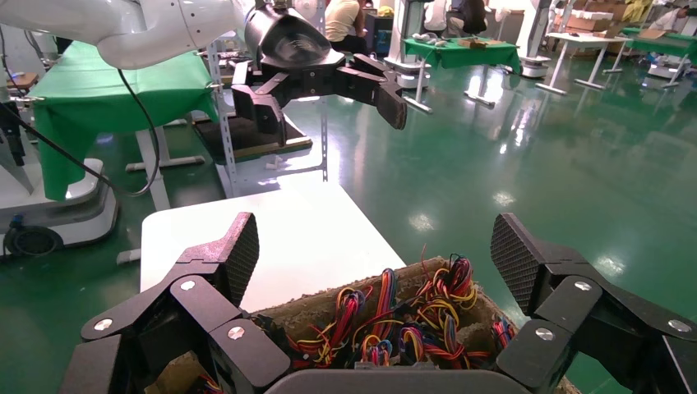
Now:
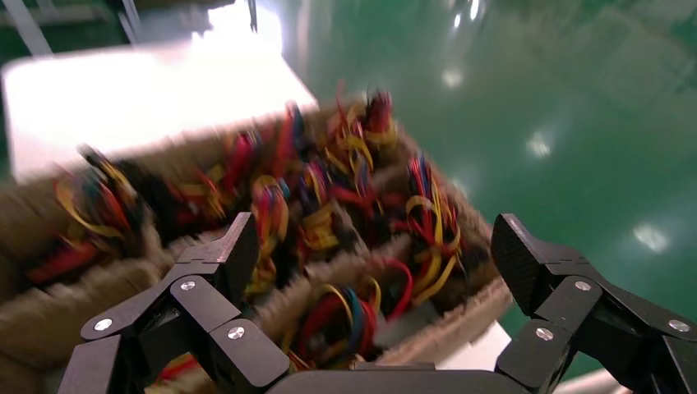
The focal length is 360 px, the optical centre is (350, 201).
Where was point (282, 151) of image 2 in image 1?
[380, 305]
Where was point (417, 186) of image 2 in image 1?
[501, 341]
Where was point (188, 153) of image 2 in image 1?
[306, 305]
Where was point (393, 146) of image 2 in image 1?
[473, 300]
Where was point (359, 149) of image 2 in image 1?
[446, 305]
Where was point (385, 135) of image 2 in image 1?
[466, 291]
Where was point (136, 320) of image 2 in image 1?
on the gripper
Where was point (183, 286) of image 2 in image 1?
on the gripper
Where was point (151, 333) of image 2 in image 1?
on the gripper
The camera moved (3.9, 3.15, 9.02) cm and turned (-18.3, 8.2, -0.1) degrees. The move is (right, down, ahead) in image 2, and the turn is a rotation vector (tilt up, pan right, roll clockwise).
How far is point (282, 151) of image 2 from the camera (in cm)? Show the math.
In image 1: (380, 305)
Lens distortion: small
With the camera's turn undone = (380, 305) rotated by (18.3, -8.2, 0.1) degrees = (328, 187)
Parallax in x = 328 - 282 = 46 px
Pixels from centre = 328 - 350 = -22 px
Depth = (focal length · move right - pixels from centre · move ahead) / parallax = (360 · 3.9 - (-22) · 9.02) / 46 = (1404 - (-198.44)) / 46 = 1602.44 / 46 = 34.8 cm
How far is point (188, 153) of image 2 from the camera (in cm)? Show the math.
In image 1: (306, 305)
Lens distortion: small
With the camera's turn undone = (306, 305) rotated by (18.3, -8.2, 0.1) degrees = (255, 188)
Parallax in x = 255 - 188 = 67 px
Pixels from centre = 255 - 350 = -95 px
Depth = (focal length · move right - pixels from centre · move ahead) / parallax = (360 · 3.9 - (-95) · 9.02) / 67 = (1404 - (-856.9)) / 67 = 2260.9 / 67 = 33.7 cm
